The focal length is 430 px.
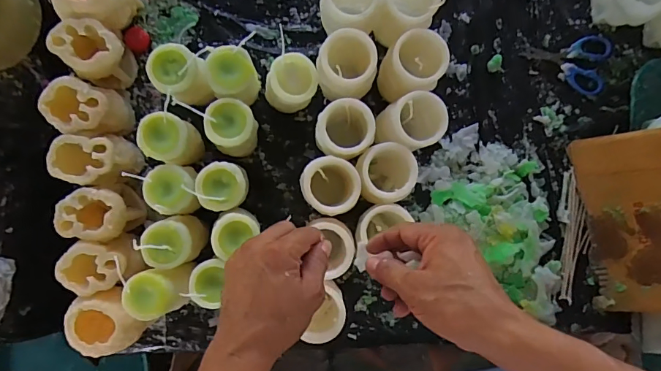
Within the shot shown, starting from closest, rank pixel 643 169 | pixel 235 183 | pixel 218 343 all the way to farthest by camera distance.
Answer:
1. pixel 218 343
2. pixel 235 183
3. pixel 643 169

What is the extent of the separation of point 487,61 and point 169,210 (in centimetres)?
44.1

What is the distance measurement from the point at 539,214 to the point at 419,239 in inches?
10.74

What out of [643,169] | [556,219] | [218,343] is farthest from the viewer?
[556,219]

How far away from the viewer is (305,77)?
1.547 ft

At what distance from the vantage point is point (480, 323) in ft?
1.04

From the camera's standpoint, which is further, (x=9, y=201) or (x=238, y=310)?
(x=9, y=201)

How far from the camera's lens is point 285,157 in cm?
57.0

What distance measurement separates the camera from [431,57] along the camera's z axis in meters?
0.47

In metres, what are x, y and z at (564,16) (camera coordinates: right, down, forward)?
(0.315, -0.228, 0.581)

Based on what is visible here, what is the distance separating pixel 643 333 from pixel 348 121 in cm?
46.2

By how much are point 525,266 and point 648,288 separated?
0.14m

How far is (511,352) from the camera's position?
31.1cm

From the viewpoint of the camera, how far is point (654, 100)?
561 mm

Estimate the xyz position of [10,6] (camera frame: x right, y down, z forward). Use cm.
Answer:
(-40.1, -22.4, 54.1)

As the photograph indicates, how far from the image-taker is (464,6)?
576 millimetres

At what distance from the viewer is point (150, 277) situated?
1.478ft

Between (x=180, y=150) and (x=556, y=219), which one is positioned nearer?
(x=180, y=150)

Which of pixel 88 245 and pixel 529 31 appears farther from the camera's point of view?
pixel 529 31

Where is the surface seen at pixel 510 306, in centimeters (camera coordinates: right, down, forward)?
(13.5, 9.1, 32.3)

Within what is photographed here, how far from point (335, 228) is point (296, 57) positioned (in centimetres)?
19.0

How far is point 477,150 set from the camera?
569 mm

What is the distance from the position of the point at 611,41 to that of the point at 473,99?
8.07 inches
